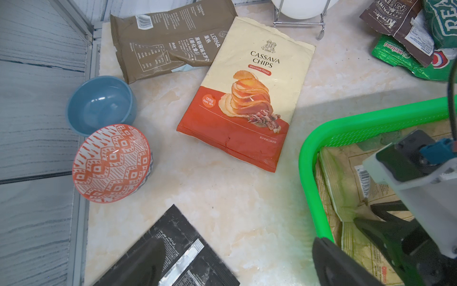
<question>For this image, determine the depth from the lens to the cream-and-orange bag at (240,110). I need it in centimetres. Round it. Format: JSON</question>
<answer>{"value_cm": 30}</answer>
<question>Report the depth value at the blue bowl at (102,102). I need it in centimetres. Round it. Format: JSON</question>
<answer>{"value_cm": 31}</answer>
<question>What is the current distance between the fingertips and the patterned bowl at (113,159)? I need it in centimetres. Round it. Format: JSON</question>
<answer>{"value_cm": 28}</answer>
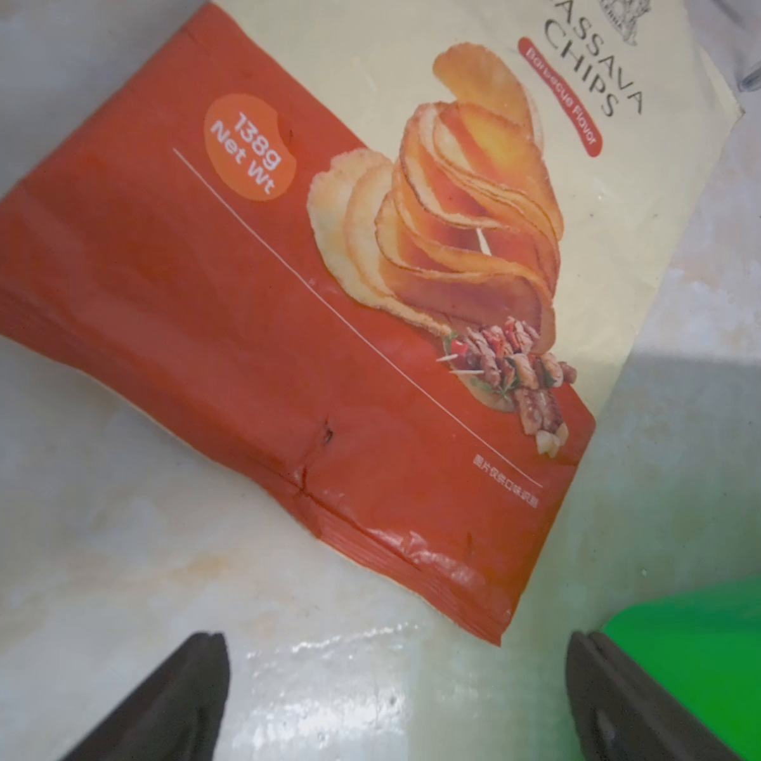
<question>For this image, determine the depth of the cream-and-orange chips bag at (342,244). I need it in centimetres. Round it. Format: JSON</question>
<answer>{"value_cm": 13}</answer>
